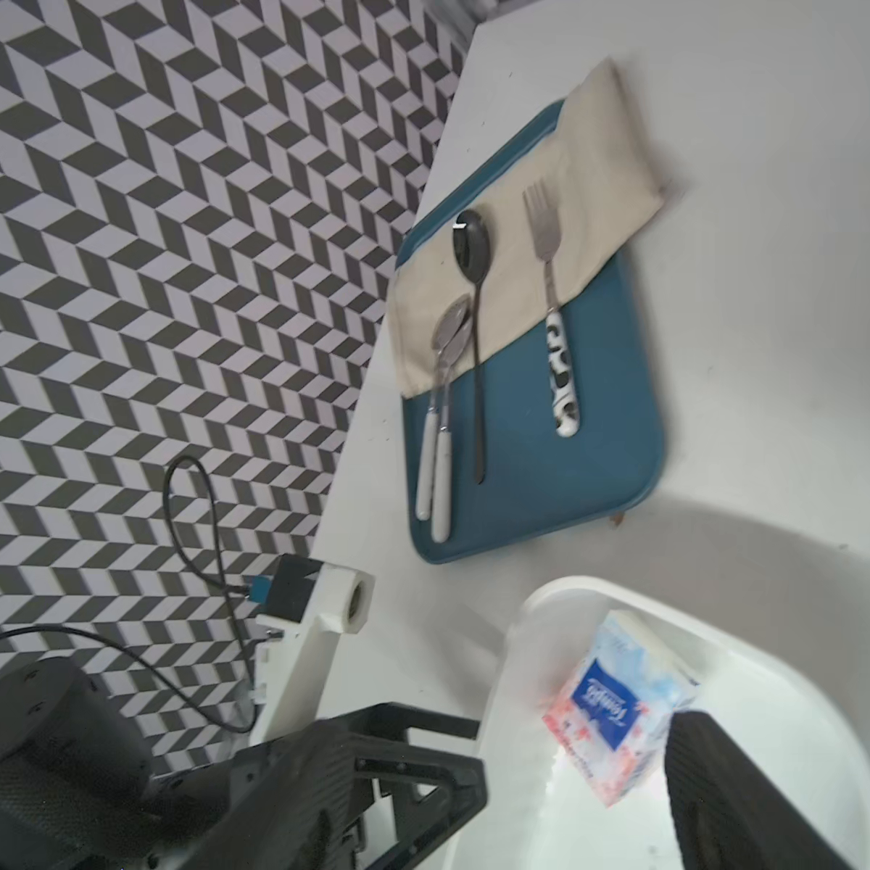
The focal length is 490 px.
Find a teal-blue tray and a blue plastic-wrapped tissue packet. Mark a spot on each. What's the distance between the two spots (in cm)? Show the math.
Teal-blue tray: pixel (554, 481), depth ≈ 31.7 cm
Blue plastic-wrapped tissue packet: pixel (631, 684), depth ≈ 23.4 cm
Difference in the image plane ≈ 8.8 cm
Depth difference = 31.7 - 23.4 = 8.3 cm
Distance = √(difference in the image plane² + depth difference²) = √(8.8² + 8.3²) = 12.1 cm
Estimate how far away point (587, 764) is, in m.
0.239
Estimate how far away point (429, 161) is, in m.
0.583
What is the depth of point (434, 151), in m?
0.582
